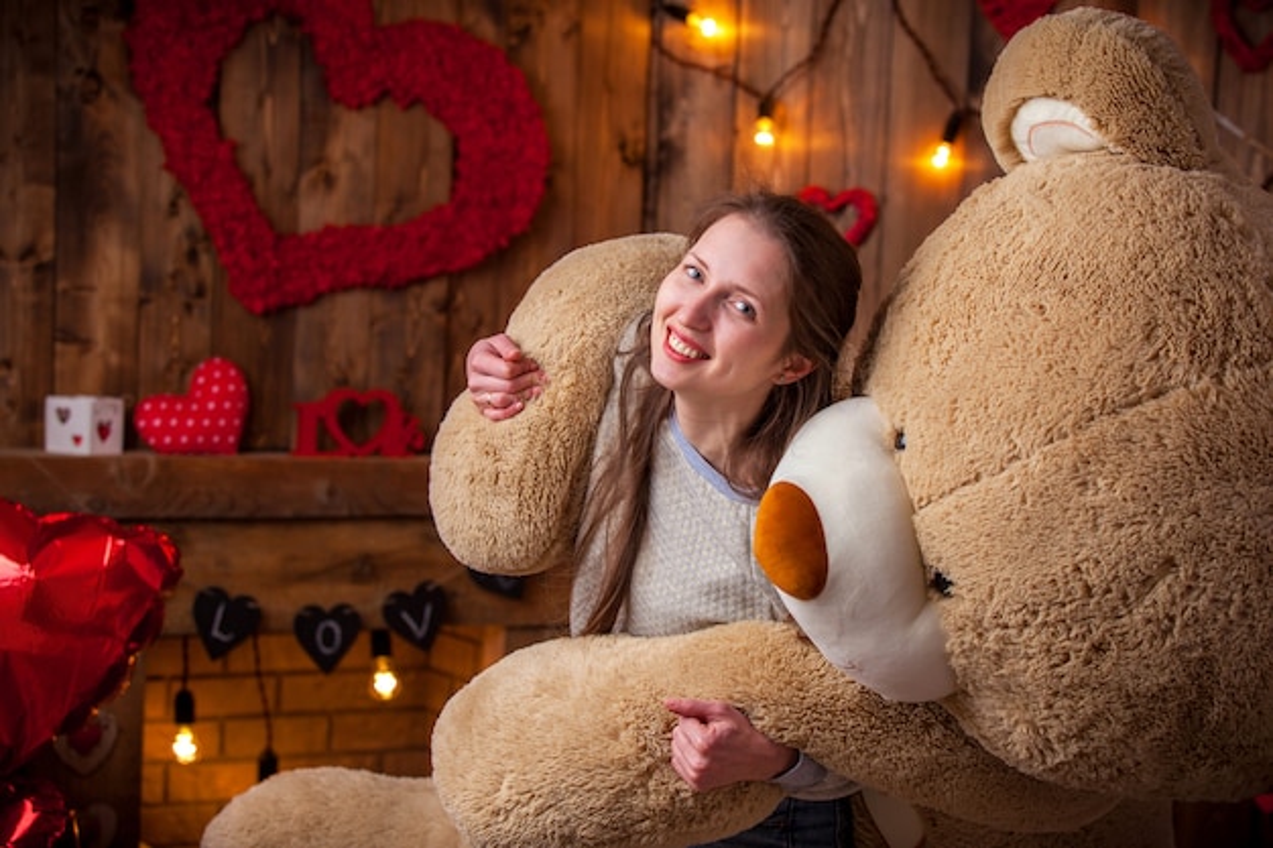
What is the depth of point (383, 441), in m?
2.637
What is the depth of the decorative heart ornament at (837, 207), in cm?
284.8
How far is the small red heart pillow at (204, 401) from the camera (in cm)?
246.3
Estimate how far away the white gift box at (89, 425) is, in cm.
236.1
